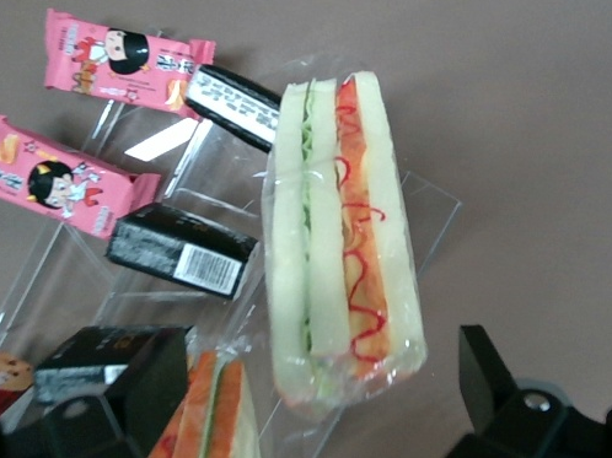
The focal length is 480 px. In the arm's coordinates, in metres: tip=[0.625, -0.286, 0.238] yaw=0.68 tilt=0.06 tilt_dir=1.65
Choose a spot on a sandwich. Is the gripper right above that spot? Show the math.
Sandwich: pixel (343, 243)
Spot straight below the gripper: (327, 329)
Offset right in the image: about 0.006 m
Offset up in the image: about 0.023 m
Image right, in the arm's axes = (cos(yaw), sin(yaw)) = (cos(0.68), sin(0.68)) = (0.778, 0.629)
Image up, in the arm's axes = (-sin(yaw), cos(yaw)) = (-0.629, 0.778)
Move = offset right * image right + offset up * image up = 0.006 * (0.778, 0.629) + 0.023 * (-0.629, 0.778) = (-0.010, 0.022) m
Target = tip + move = (0.625, -0.286) + (-0.010, 0.022) = (0.615, -0.264) m
Length of the move = sqrt((-0.010)^2 + 0.022^2) = 0.024 m
Lined up (within 0.02 m)? 0.024 >= 0.02, so no
